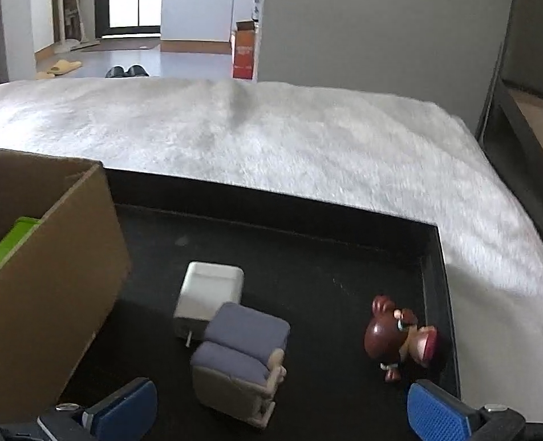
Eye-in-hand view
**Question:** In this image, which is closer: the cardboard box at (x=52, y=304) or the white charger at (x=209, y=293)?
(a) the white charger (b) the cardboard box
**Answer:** (b)

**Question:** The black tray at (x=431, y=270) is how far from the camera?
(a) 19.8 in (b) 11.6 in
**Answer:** (b)

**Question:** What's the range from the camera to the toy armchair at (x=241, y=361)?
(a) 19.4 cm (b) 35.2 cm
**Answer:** (a)

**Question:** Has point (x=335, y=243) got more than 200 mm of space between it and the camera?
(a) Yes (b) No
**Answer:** (a)

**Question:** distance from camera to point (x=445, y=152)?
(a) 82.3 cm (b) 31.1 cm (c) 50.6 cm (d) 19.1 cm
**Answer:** (c)

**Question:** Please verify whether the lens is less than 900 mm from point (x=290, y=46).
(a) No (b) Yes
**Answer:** (a)

